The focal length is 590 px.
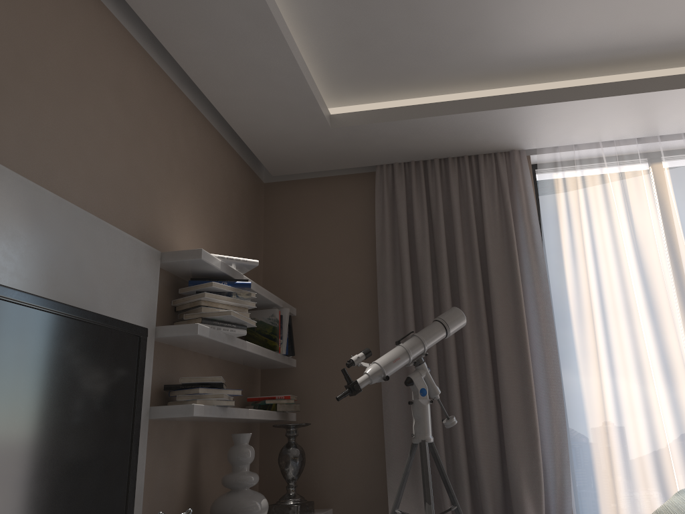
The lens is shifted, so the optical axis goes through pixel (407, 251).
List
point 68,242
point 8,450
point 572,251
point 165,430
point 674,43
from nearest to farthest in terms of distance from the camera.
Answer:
1. point 8,450
2. point 68,242
3. point 165,430
4. point 674,43
5. point 572,251

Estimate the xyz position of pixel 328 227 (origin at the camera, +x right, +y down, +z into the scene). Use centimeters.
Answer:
(-53, -16, 395)

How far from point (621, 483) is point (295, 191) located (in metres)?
2.71

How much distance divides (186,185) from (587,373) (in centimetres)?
242

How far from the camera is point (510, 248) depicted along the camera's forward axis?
3588mm

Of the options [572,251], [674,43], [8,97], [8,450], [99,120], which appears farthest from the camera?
[572,251]

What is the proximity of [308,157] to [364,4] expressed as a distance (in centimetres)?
126

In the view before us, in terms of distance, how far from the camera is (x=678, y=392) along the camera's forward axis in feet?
10.8

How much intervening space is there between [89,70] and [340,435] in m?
2.36

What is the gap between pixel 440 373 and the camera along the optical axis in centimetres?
349

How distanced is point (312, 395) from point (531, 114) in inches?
84.3

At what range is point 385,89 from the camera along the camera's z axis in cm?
340

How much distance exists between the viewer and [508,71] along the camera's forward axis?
10.8ft

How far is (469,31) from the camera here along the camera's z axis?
116 inches

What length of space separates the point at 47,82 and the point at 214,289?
1.06 m

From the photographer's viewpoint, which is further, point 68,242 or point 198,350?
point 198,350

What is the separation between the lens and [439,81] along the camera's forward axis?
3.35 m

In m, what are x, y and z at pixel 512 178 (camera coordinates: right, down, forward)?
(0.68, -0.47, 3.82)

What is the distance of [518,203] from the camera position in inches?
146

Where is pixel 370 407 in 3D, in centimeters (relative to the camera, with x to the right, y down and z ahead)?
(-22, 95, 357)

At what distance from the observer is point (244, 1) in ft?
7.91

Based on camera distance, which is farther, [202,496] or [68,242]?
[202,496]
